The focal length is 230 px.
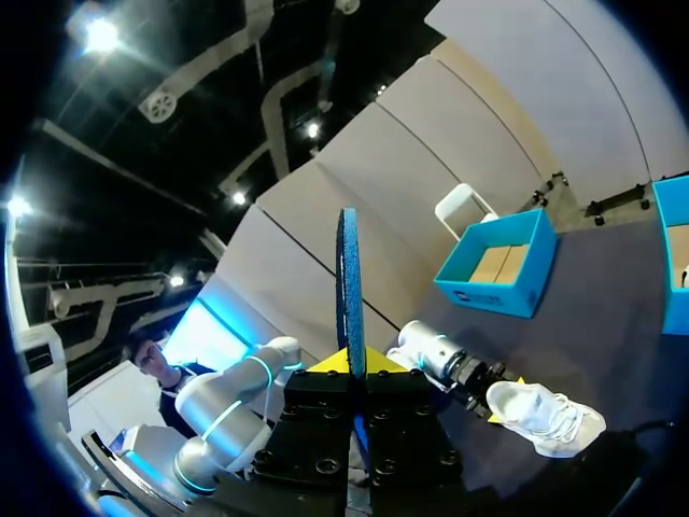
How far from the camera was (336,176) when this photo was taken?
76.11 inches

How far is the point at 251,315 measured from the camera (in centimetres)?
185.9

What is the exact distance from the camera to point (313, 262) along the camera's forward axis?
1.654m

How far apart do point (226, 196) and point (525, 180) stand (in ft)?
19.318

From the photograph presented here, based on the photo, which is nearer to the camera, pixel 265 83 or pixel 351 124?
pixel 351 124

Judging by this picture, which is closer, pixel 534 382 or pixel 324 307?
pixel 534 382

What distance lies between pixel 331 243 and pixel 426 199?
38.60 inches

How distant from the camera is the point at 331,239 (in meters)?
1.744

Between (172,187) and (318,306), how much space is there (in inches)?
170.34

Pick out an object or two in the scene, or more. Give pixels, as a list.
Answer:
- shoe [544, 415]
- insole [349, 279]

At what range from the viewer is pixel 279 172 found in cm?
495.9

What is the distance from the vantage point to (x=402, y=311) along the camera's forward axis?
1.864m

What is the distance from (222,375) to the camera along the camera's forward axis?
1.205ft

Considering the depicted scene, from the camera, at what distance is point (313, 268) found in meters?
1.671

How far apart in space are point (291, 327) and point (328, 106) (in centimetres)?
492.3

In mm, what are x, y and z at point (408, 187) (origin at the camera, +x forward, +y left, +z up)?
(1950, -446, 700)

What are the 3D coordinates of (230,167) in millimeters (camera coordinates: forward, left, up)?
(4399, 3047, 2311)

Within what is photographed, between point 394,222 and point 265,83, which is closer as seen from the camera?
point 394,222
